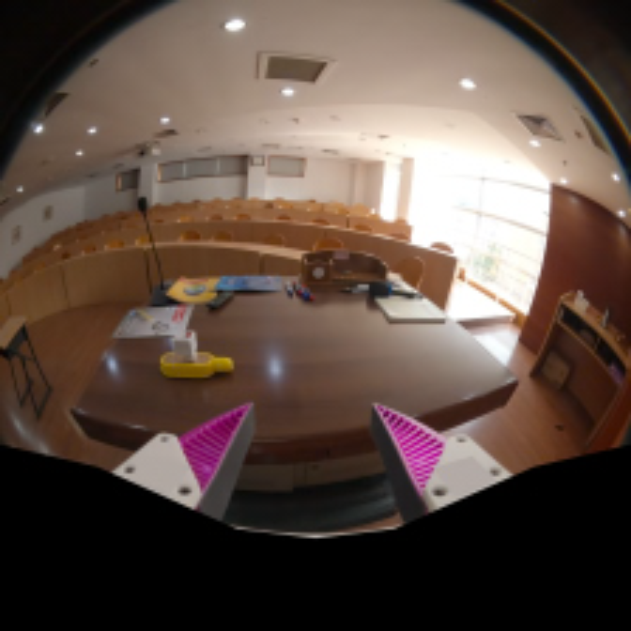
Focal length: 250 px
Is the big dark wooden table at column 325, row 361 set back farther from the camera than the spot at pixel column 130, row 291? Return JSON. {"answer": false}
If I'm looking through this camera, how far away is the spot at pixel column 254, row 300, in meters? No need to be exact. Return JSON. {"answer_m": 0.92}
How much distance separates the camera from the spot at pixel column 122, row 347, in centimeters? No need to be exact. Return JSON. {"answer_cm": 55}
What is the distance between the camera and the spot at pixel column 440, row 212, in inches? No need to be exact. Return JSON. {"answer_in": 195}
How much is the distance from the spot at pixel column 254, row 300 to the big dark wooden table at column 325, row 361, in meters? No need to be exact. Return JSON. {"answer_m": 0.44}
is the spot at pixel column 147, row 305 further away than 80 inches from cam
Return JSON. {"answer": false}
